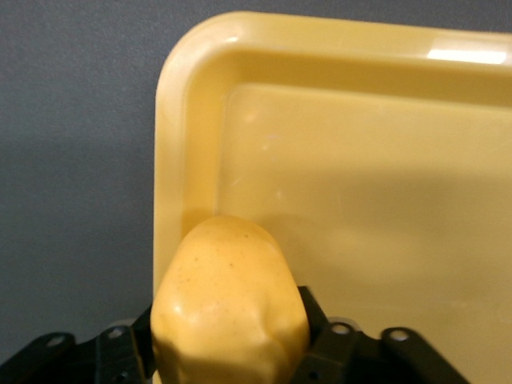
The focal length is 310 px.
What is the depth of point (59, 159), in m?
0.173
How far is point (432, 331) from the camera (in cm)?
18.4
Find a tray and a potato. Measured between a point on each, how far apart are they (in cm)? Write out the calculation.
Tray: at (356, 138), depth ~ 16.0 cm
Potato: at (230, 320), depth ~ 10.6 cm
Offset across the image ~ 9.4 cm
Depth offset = 16.0 - 10.6 = 5.4 cm
Distance = sqrt(offset across the image**2 + depth offset**2) = sqrt(9.4**2 + 5.4**2) = 10.8 cm
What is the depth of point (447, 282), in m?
0.176
